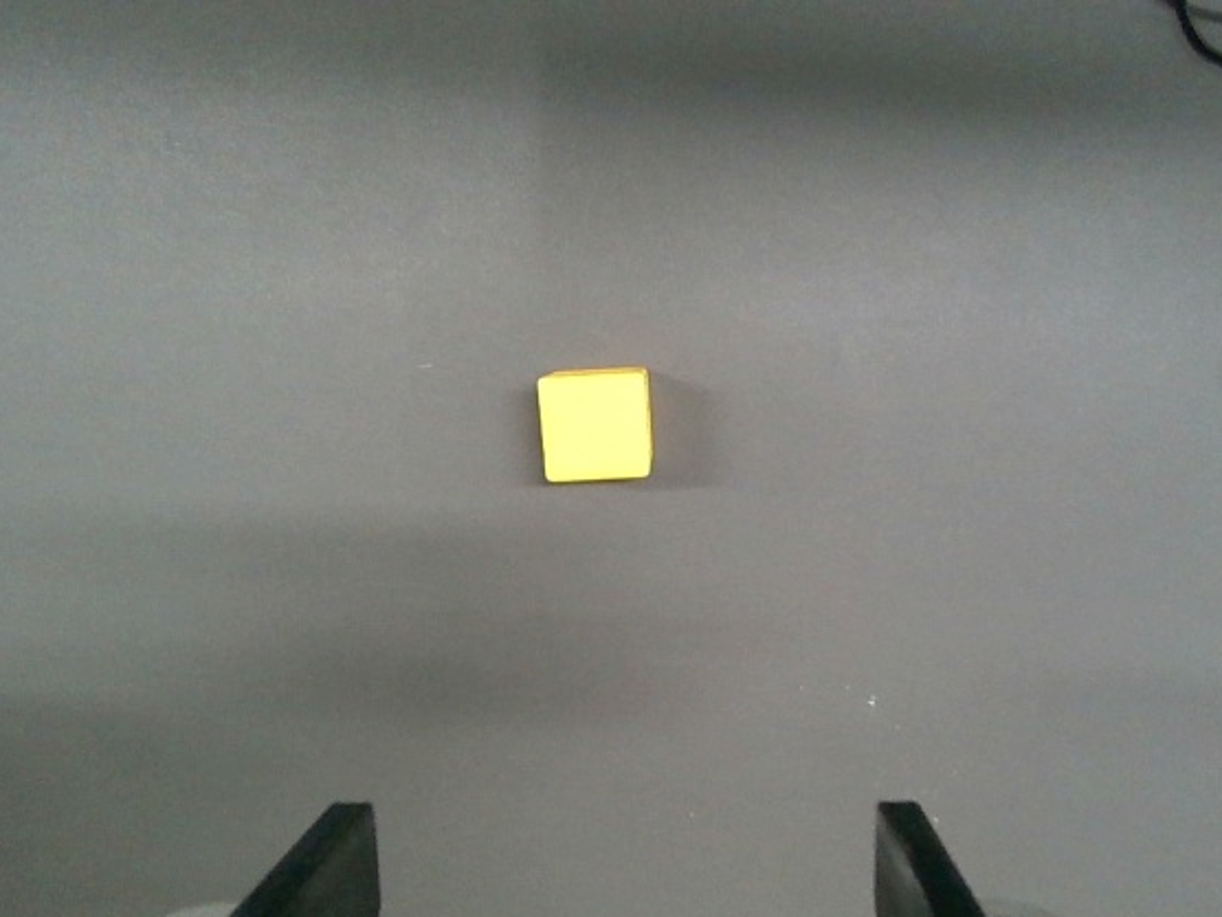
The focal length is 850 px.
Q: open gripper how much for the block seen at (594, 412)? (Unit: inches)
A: 2.0 inches or so.
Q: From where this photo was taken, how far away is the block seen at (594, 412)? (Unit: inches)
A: Looks like 15.9 inches.
